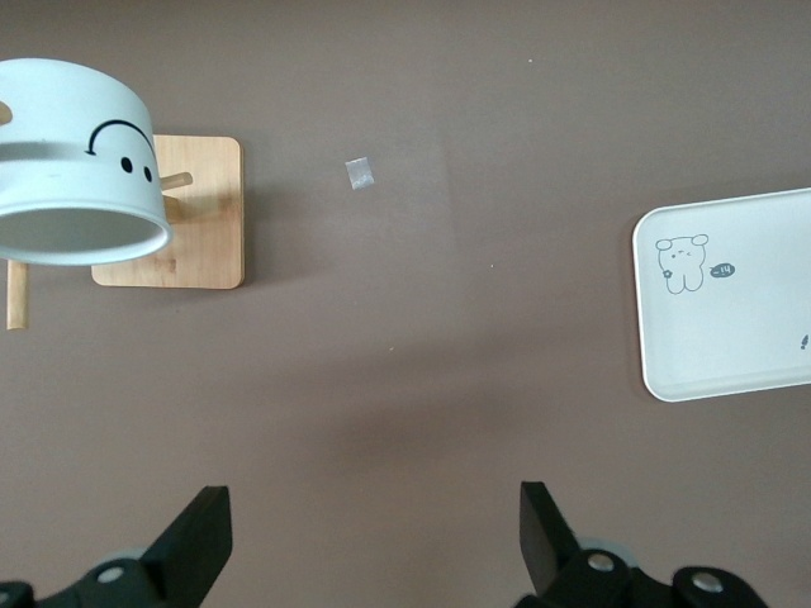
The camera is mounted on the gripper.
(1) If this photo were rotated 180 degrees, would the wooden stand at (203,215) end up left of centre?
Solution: no
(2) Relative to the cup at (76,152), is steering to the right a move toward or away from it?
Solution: away from
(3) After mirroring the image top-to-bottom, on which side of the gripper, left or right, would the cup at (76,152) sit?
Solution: left
